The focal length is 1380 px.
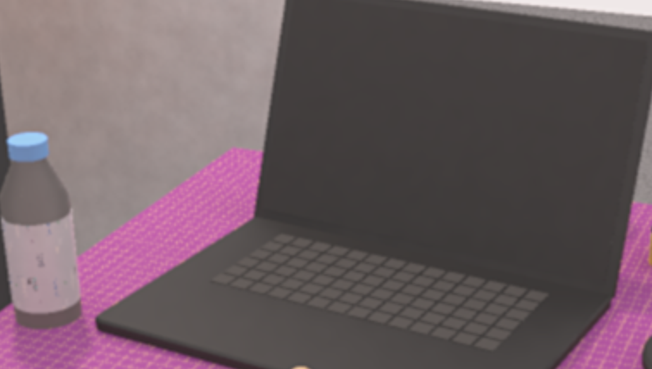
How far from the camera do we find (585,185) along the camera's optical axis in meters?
1.142

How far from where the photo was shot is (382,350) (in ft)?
3.450

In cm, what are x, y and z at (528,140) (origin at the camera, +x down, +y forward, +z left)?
(-3.7, 116.7, -17.2)

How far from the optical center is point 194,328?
109.4 cm

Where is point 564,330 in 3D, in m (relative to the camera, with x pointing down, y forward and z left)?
(0.115, 1.075, -0.188)

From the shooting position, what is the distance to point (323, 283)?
3.812ft

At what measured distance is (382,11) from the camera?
123.7cm

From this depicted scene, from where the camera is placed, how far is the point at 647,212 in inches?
51.99

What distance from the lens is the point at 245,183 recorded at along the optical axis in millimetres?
1414

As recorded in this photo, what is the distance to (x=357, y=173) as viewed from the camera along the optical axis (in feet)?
4.095

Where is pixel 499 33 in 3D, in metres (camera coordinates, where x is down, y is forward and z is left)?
(-0.129, 1.181, -0.148)

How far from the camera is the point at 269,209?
4.245 feet
